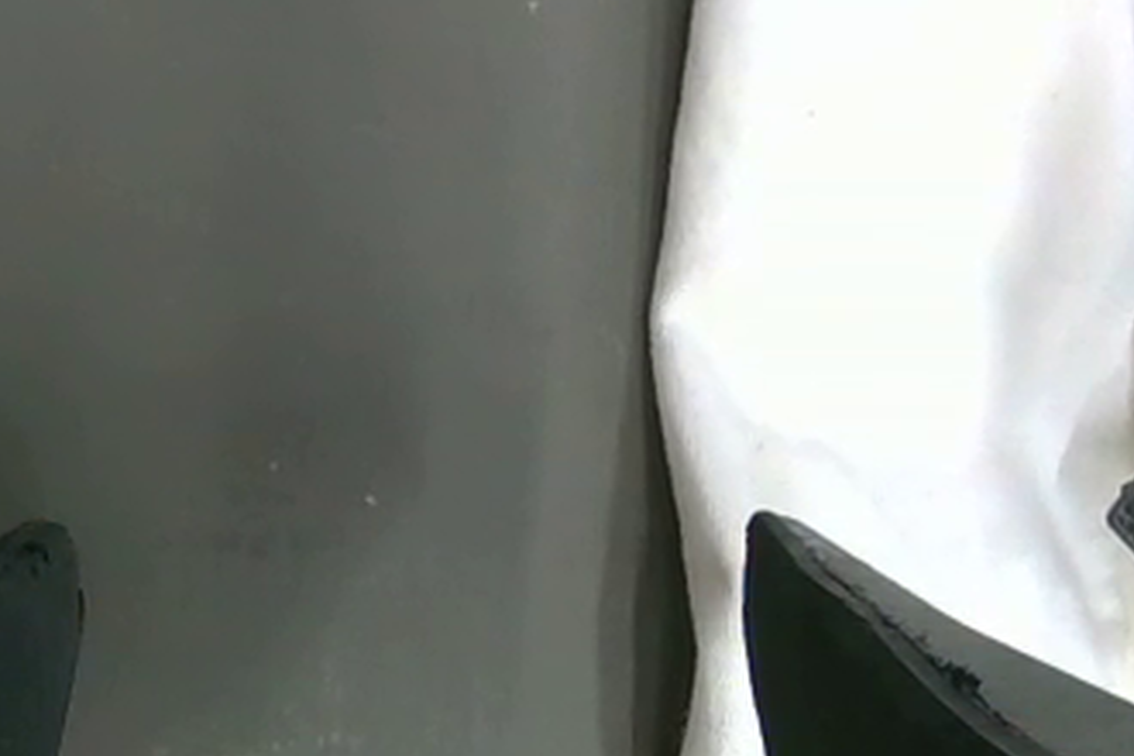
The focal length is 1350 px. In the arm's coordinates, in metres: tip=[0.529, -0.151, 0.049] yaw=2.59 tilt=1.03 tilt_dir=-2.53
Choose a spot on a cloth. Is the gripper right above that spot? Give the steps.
Cloth: at (1084, 42)
Where the gripper would land: (302, 538)
Gap right in the image ~ 0.122 m
Gap up in the image ~ 0.074 m
Image right, in the arm's axes = (cos(yaw), sin(yaw)) = (cos(2.59), sin(2.59)) = (-0.852, 0.524)
Image up, in the arm's axes = (-sin(yaw), cos(yaw)) = (-0.524, -0.852)
Move = gap right * image right + gap up * image up = 0.122 * (-0.852, 0.524) + 0.074 * (-0.524, -0.852) = (-0.143, 0.001) m
New position = tip + move = (0.529, -0.151) + (-0.143, 0.001) = (0.386, -0.150) m
Length of the move = sqrt((-0.143)**2 + 0.001**2) = 0.143 m
Lined up (within 0.02 m)? 0.143 >= 0.02, so no
